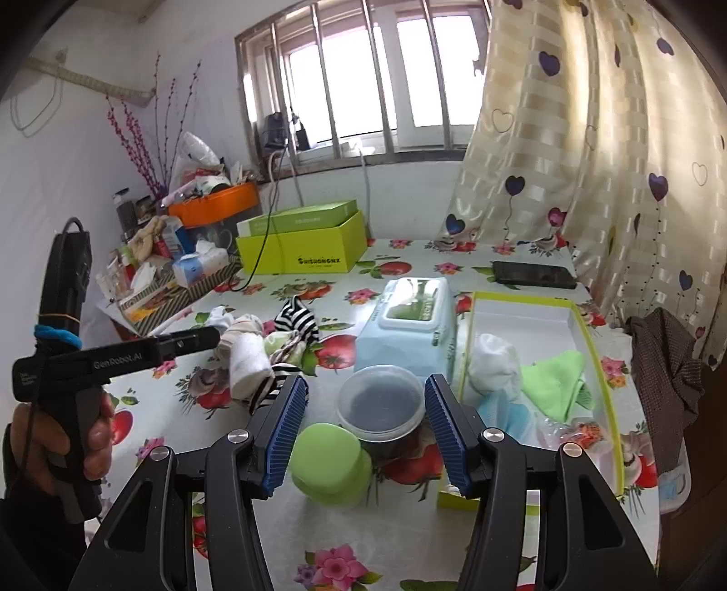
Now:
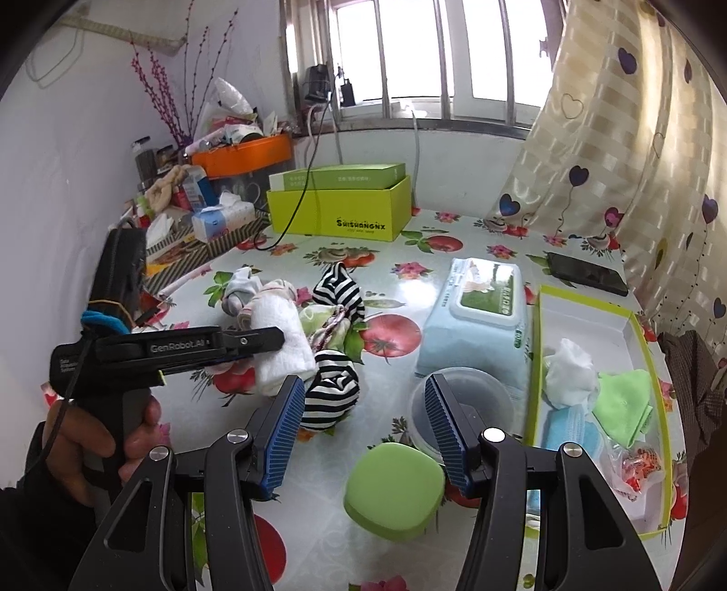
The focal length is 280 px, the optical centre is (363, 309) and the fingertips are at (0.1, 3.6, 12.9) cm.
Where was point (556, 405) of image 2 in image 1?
[483, 392]
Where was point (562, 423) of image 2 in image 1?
[485, 406]
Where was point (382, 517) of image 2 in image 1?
[322, 488]
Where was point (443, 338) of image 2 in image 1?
[371, 346]
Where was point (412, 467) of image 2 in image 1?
[334, 441]
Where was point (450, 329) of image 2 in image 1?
[378, 338]
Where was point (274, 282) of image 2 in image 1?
[243, 317]
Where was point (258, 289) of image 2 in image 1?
[230, 323]
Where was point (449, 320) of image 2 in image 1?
[377, 331]
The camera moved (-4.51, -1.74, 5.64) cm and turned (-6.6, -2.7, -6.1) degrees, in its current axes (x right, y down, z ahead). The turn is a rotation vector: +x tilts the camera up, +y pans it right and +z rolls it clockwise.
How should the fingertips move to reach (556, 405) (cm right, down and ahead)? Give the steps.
In image 1: (483, 392)
Lens distortion: too large to triangulate
Depth ≈ 17.7 cm
Right of the camera ≈ 15.7 cm
Down from the camera ≈ 7.8 cm
Offset = (right, down, depth) - fingertips = (15.7, 7.8, 17.7) - (0.1, 3.6, 12.9) = (15.6, 4.2, 4.8) cm
Is that point where the fingertips would close? no
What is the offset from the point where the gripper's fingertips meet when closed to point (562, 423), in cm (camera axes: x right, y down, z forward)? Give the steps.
In image 1: (485, 406)
Lens distortion: too large to triangulate
Depth ≈ 16.1 cm
Right of the camera ≈ 15.3 cm
Down from the camera ≈ 8.7 cm
Offset = (right, down, depth) - fingertips = (15.3, 8.7, 16.1) - (0.1, 3.6, 12.9) = (15.2, 5.1, 3.2) cm
Is that point where the fingertips would close? no
